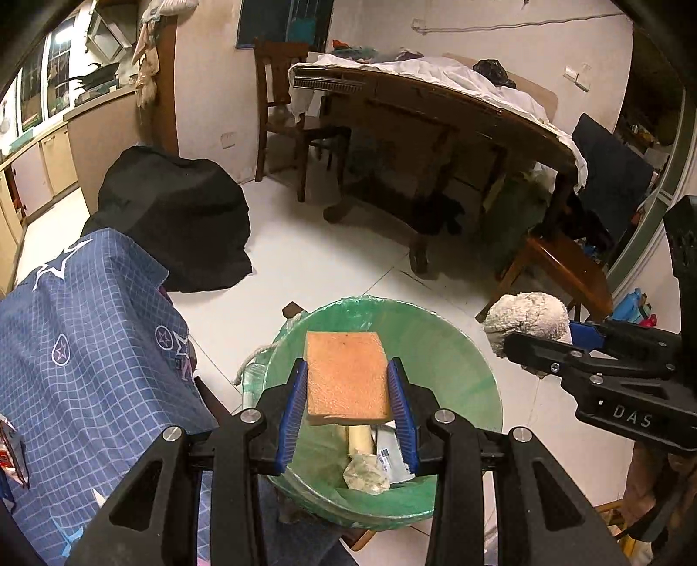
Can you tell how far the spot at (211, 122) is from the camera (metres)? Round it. Approximately 1.07 m.
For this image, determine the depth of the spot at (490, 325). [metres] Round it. 0.15 m or so.
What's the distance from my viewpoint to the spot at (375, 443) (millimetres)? The camera is 324 mm from the spot at (375, 443).
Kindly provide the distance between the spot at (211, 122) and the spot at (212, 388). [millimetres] The distance is about 1306 mm.
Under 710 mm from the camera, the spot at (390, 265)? no
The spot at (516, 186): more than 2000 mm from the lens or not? no
